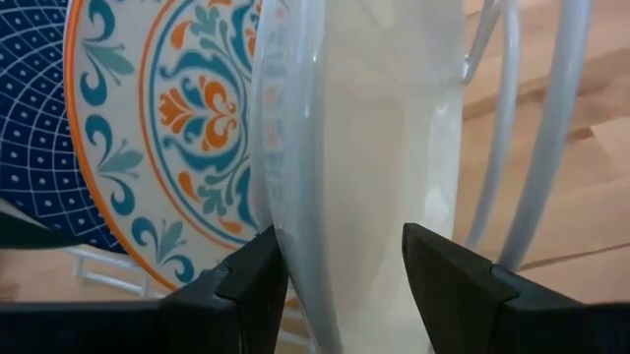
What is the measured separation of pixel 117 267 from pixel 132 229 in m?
0.193

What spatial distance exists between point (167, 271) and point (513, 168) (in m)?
0.239

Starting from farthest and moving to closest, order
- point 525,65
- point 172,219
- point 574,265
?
1. point 525,65
2. point 574,265
3. point 172,219

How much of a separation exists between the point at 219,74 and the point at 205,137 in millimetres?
31

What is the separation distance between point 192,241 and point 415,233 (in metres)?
0.095

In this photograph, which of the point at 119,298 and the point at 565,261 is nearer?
the point at 565,261

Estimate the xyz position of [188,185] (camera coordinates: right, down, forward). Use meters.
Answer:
(-0.056, 0.002, 0.138)

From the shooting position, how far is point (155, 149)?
124mm

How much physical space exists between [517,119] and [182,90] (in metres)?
0.246

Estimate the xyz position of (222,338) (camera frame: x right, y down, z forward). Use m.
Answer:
(-0.015, 0.025, 0.049)

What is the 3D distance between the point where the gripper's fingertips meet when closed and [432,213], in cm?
13.6

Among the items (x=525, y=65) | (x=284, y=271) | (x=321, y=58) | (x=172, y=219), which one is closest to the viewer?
(x=321, y=58)

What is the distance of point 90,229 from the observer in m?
0.151

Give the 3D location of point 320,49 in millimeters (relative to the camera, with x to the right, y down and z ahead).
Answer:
(1, -29, 70)

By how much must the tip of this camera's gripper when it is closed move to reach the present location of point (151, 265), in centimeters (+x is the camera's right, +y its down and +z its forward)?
(-7.2, 1.3, 0.8)

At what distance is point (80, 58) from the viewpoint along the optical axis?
99 mm

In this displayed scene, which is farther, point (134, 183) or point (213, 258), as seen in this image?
point (213, 258)

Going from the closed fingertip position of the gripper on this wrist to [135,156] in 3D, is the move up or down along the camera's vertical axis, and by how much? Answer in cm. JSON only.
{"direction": "up", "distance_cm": 2.7}

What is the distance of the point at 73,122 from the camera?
0.316ft

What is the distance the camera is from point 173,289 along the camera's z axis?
128 millimetres

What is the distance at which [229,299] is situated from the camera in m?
0.057

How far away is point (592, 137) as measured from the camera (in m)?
0.235

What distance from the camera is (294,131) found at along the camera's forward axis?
0.234 feet

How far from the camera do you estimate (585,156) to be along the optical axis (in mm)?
231

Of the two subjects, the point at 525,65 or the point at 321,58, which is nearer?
the point at 321,58

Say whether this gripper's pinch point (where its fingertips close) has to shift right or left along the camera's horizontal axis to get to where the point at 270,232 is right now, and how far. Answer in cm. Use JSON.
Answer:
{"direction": "left", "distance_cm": 2.4}
